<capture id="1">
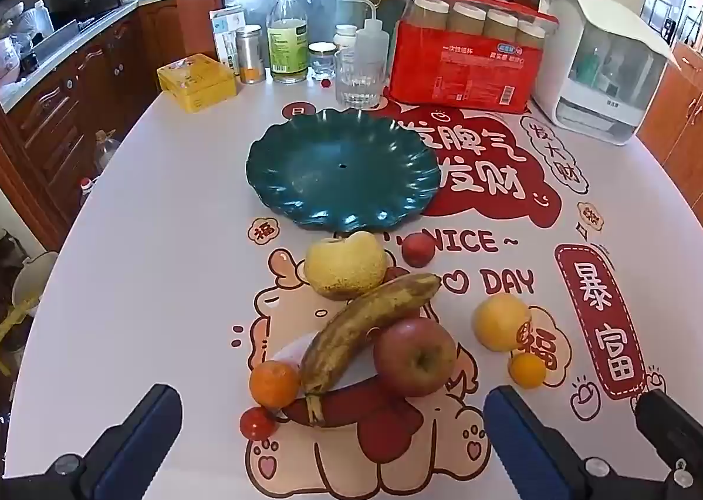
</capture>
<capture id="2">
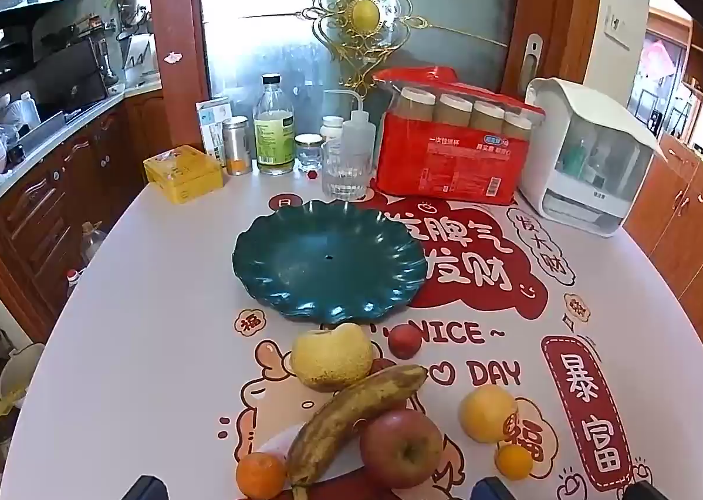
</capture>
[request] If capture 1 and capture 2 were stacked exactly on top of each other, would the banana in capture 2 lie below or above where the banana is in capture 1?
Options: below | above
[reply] below
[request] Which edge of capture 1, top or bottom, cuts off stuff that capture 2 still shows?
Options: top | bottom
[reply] top
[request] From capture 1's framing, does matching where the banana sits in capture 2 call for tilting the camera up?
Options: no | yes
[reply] yes
